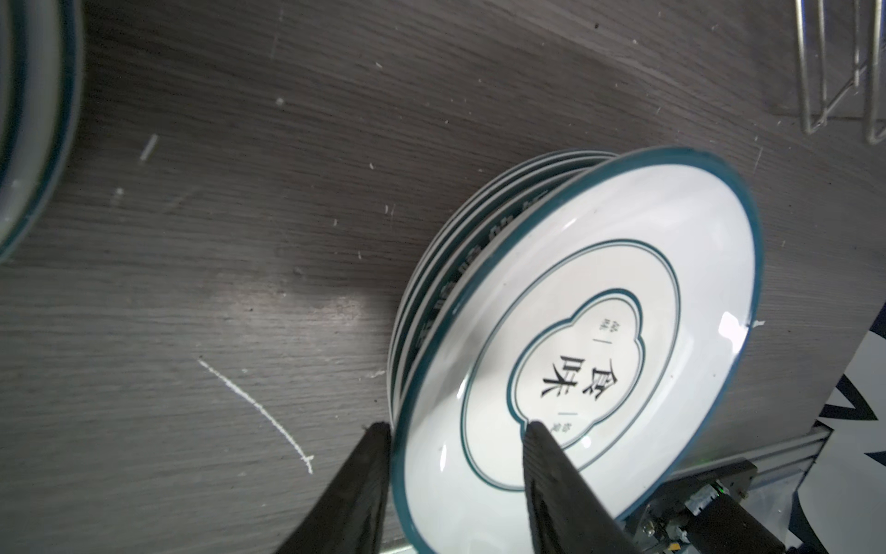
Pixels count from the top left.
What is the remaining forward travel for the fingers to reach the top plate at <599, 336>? 4.6 cm
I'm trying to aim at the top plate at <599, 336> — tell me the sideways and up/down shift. 6.4 cm right / 0.1 cm up
